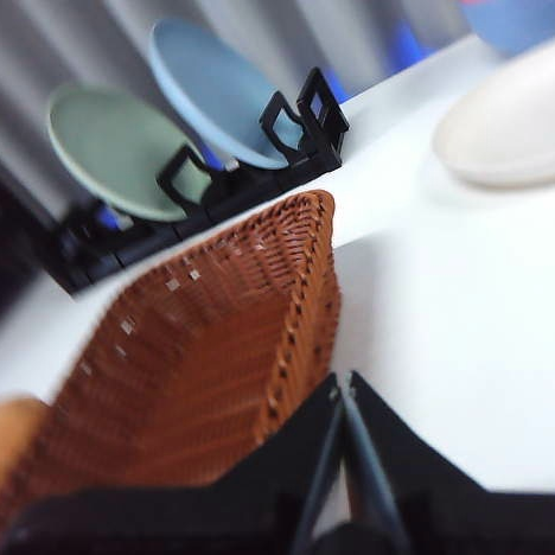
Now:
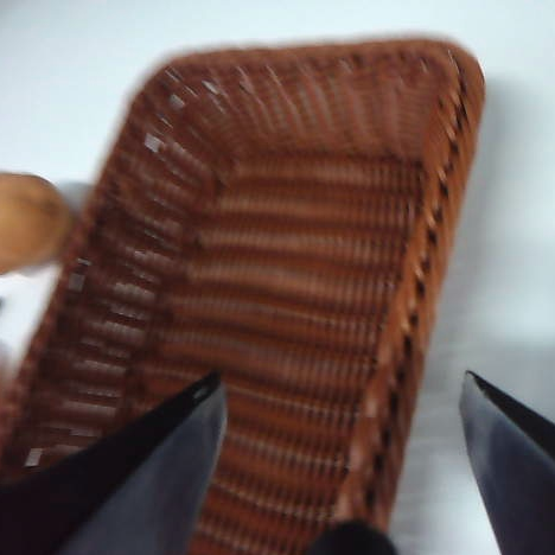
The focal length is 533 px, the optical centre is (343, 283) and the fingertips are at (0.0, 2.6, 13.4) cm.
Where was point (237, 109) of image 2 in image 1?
[188, 294]
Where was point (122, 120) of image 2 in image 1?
[103, 313]
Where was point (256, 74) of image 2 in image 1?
[198, 258]
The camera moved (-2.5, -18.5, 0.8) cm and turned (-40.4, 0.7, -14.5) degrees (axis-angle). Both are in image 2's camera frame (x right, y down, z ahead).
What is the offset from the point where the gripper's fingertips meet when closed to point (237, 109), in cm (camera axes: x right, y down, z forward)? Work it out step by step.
Same point in image 1: (188, 294)
Lens distortion: small
With the camera's turn undone = (188, 294) rotated by (40.4, -0.7, 14.5) degrees = (191, -211)
Shift in y = -211 - 109 = -320 px
Pixels from centre = -211 - 283 = -494 px
Depth = (focal length * move down - pixels from centre * move ahead) / shift = (533 * (-18.5) - (-494) * 0.8) / (-320) = (-9860.5 - (-395.2)) / (-320) = -9465.3 / (-320) = 29.6 cm
Right of the camera = (x - centre x) * depth / focal length = (237 - 343) * 29.6 / 533 = -5.9 cm
Down from the camera = (y - centre y) * depth / focal length = (109 - 283) * 29.6 / 533 = -9.7 cm
From the fingertips = (right, down, depth) - fingertips = (-5.9, -9.7, 29.6) - (0.0, 2.6, 13.4) = (-5.9, -12.3, 16.2) cm
Would the fingertips close on that exact spot? no
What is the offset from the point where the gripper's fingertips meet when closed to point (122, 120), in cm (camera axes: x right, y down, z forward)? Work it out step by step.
Same point in image 1: (103, 313)
Lens distortion: small
With the camera's turn undone = (103, 313) rotated by (40.4, -0.7, 14.5) degrees = (78, -213)
Shift in y = -213 - 120 = -333 px
Pixels from centre = -213 - 283 = -496 px
Depth = (focal length * move down - pixels from centre * move ahead) / shift = (533 * (-18.5) - (-496) * 0.8) / (-333) = (-9860.5 - (-396.8)) / (-333) = -9463.7 / (-333) = 28.4 cm
Right of the camera = (x - centre x) * depth / focal length = (122 - 343) * 28.4 / 533 = -11.8 cm
Down from the camera = (y - centre y) * depth / focal length = (120 - 283) * 28.4 / 533 = -8.7 cm
From the fingertips = (right, down, depth) - fingertips = (-11.8, -8.7, 28.4) - (0.0, 2.6, 13.4) = (-11.8, -11.3, 15.0) cm
Would the fingertips close on that exact spot? no
